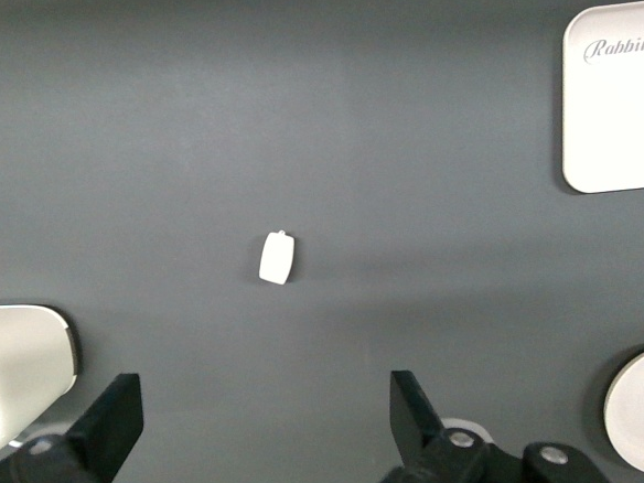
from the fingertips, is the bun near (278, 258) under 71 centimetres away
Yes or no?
Yes
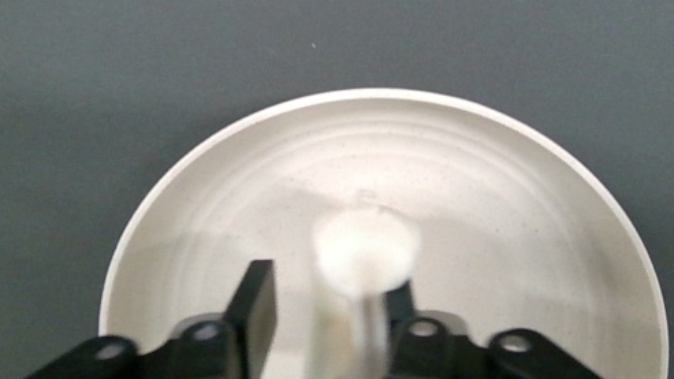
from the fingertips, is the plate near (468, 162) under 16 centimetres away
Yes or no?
Yes
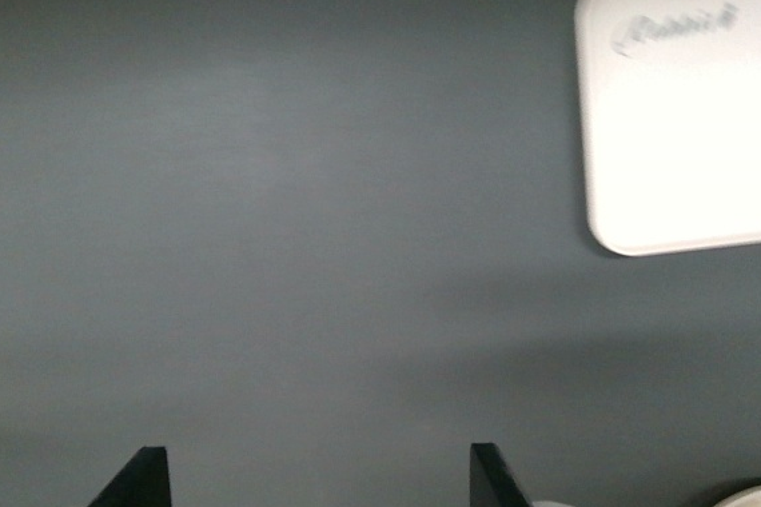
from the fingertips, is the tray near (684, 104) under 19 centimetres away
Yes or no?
No
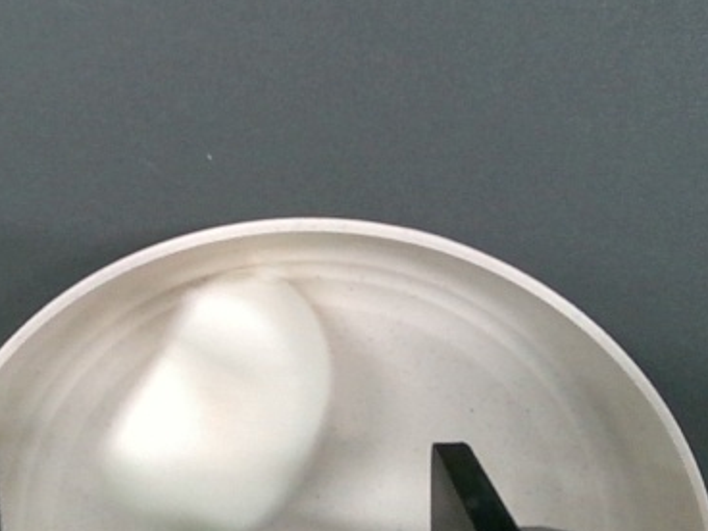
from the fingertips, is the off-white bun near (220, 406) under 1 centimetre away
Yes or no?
No
